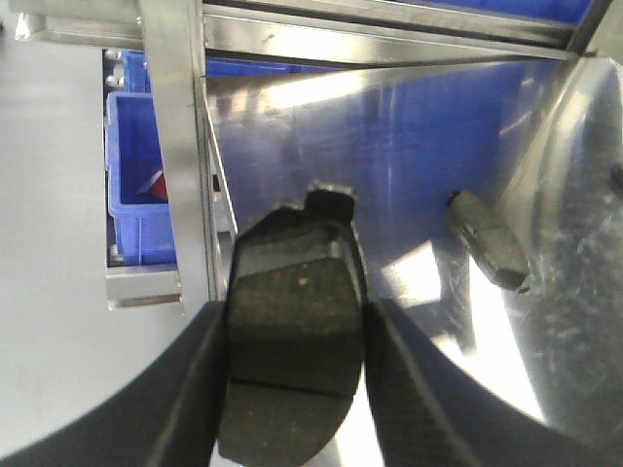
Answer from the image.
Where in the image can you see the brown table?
not visible
